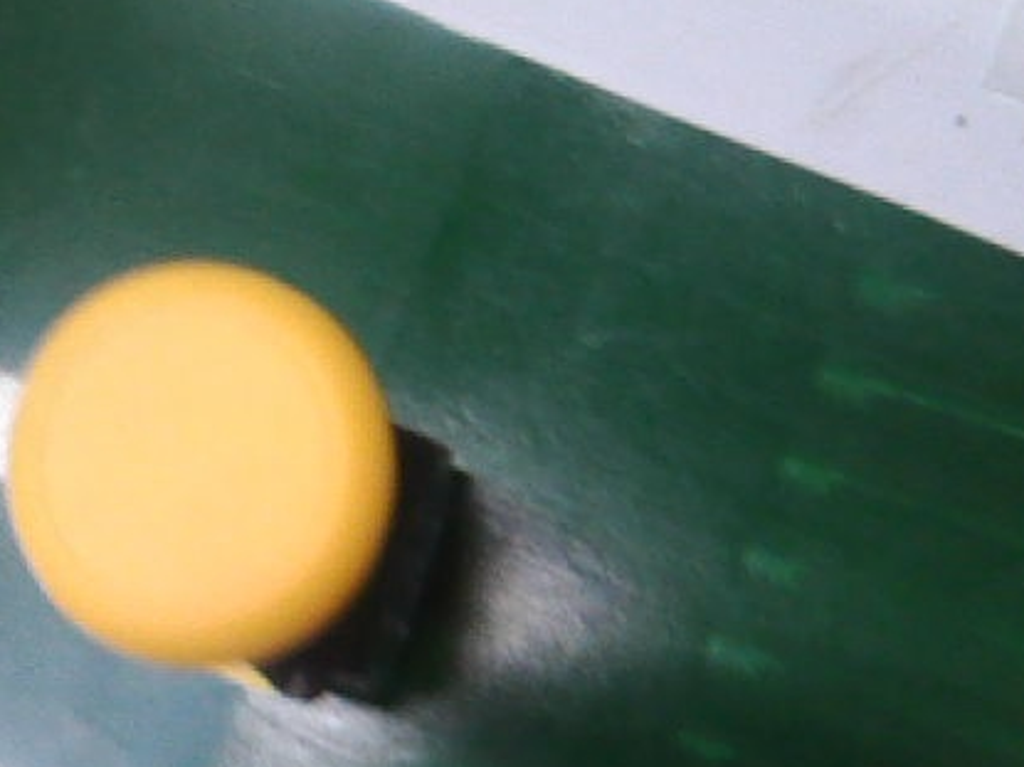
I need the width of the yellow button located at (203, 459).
The width of the yellow button located at (203, 459) is 1.3 inches.
